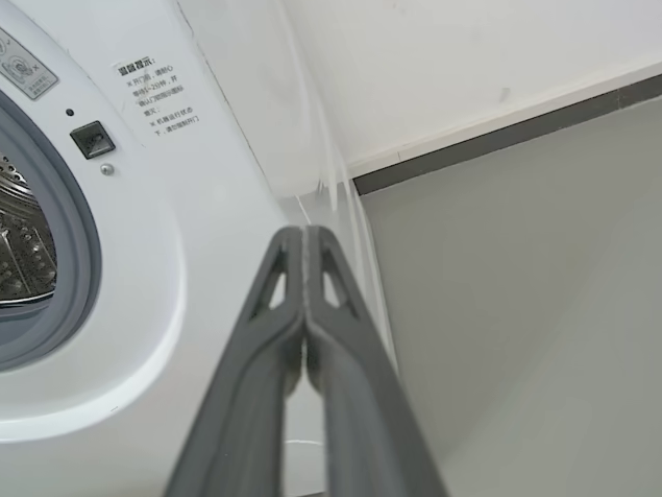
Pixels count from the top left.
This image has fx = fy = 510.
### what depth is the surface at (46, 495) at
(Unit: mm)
Depth: 578 mm.

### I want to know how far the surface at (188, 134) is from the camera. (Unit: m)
0.310 m from the camera.

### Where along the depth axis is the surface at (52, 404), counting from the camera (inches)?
The surface at (52, 404) sits about 19.8 in away.

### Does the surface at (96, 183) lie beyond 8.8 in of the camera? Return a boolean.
True

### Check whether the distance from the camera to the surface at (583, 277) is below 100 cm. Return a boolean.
True

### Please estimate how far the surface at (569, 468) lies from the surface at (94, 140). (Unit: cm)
About 54.4 cm, straight-line.

